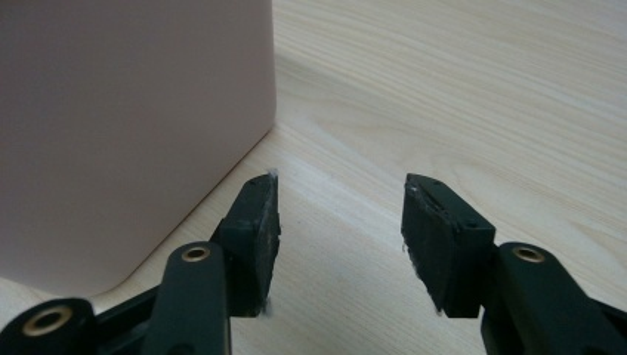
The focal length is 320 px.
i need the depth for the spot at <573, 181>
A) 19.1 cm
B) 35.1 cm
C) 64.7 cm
A
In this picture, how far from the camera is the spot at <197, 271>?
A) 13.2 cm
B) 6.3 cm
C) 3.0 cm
B
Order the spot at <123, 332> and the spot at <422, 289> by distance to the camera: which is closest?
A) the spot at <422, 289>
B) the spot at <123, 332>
B
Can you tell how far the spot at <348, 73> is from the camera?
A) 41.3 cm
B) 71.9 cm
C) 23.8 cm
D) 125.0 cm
C
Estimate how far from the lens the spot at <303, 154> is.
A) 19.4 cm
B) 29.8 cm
A
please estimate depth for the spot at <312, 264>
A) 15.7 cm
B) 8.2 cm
A
